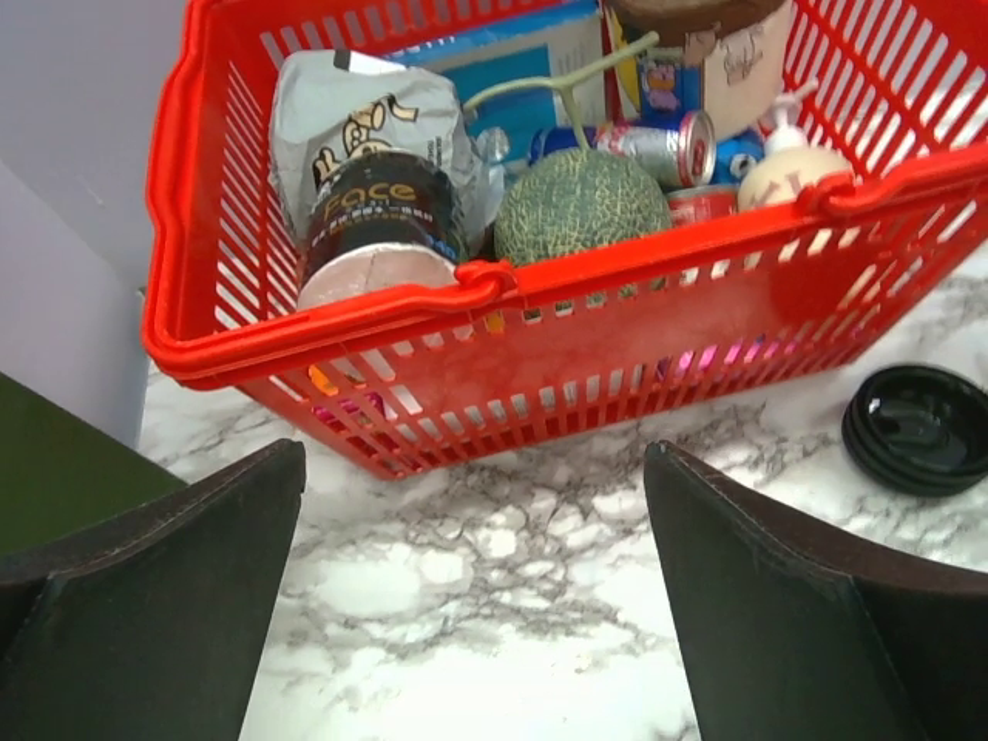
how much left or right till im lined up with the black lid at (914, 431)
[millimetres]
287 mm right, more or less.

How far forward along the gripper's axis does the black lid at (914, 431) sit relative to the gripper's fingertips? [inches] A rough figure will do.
6 in in the pointing direction.

